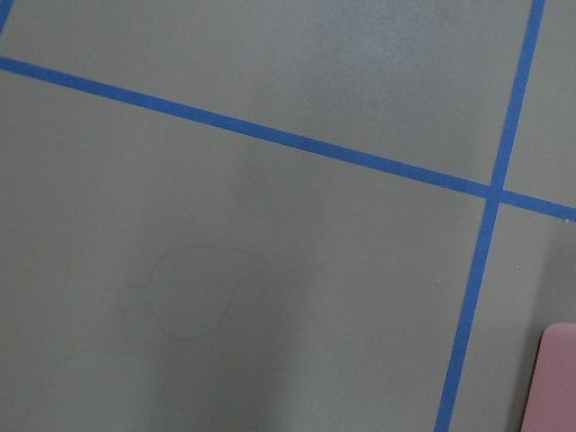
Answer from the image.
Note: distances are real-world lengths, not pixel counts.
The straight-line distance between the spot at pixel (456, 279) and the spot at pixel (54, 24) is 360 mm.
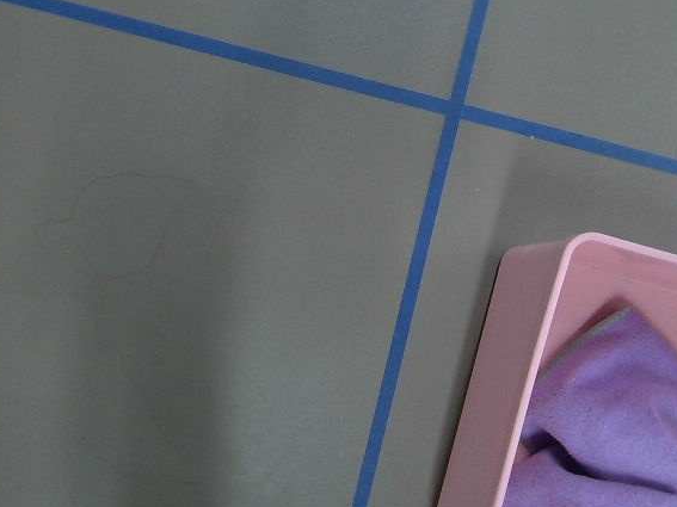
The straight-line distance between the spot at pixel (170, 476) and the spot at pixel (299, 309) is 141 mm.
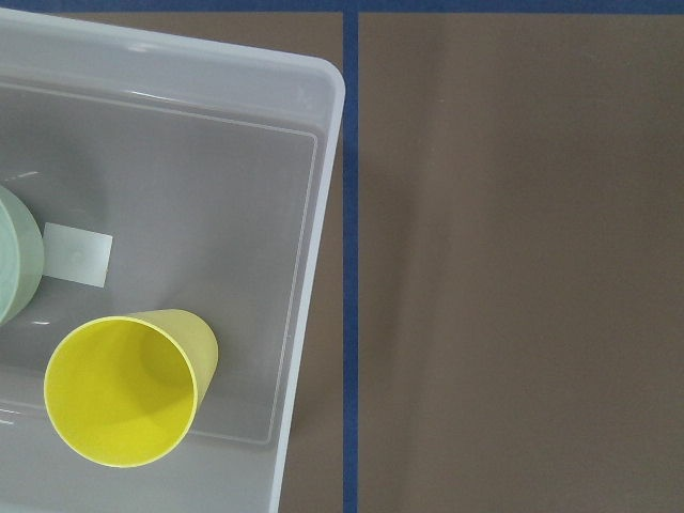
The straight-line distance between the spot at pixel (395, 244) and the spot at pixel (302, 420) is 133 mm.
